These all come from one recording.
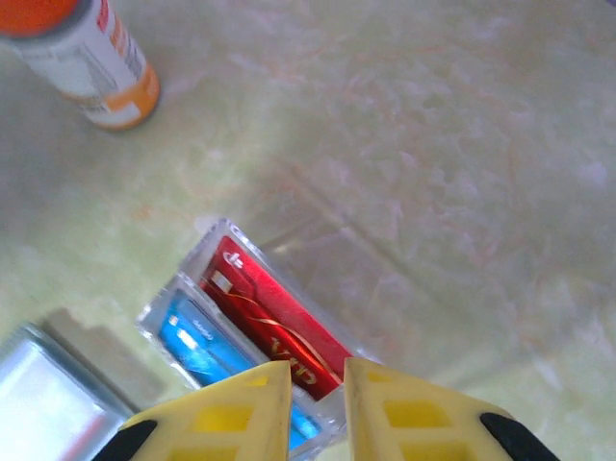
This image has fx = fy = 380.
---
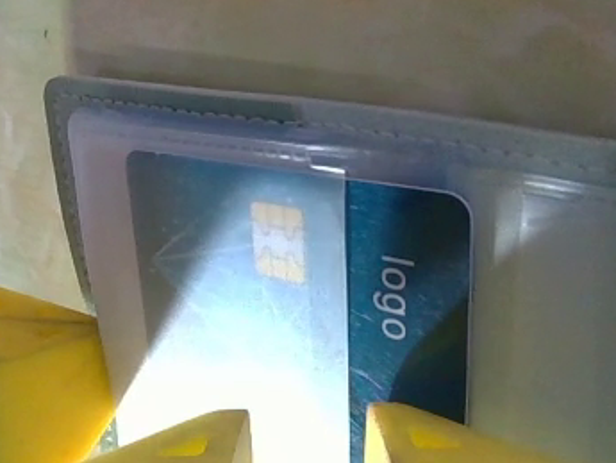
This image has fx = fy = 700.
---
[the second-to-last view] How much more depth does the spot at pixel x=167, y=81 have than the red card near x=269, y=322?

approximately 7.4 centimeters

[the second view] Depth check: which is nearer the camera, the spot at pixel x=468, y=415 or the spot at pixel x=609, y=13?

the spot at pixel x=609, y=13

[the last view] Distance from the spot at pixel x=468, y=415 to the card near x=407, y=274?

approximately 2.0 centimeters

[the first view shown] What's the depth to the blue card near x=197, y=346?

approximately 18.8 centimeters

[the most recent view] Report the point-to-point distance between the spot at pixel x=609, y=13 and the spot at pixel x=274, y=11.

approximately 4.6 centimeters

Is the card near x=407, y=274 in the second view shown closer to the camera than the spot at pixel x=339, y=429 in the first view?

yes

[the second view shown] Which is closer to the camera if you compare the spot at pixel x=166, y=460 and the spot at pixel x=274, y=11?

the spot at pixel x=166, y=460

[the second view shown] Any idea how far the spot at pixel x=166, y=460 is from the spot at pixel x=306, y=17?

approximately 5.9 centimeters

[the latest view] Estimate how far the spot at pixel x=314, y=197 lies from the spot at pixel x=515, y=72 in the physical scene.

approximately 3.0 centimeters

